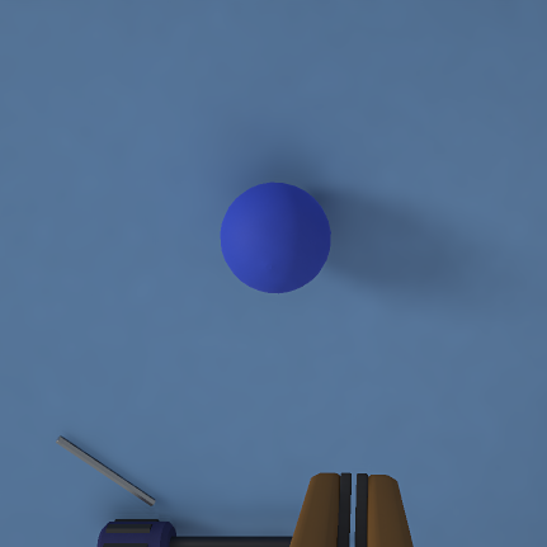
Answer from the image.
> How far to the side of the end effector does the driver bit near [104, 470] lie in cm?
left by 13.8 centimetres
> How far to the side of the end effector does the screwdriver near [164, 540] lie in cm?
left by 10.8 centimetres
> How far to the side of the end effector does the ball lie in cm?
left by 3.0 centimetres
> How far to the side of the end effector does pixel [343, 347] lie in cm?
left by 0.7 centimetres
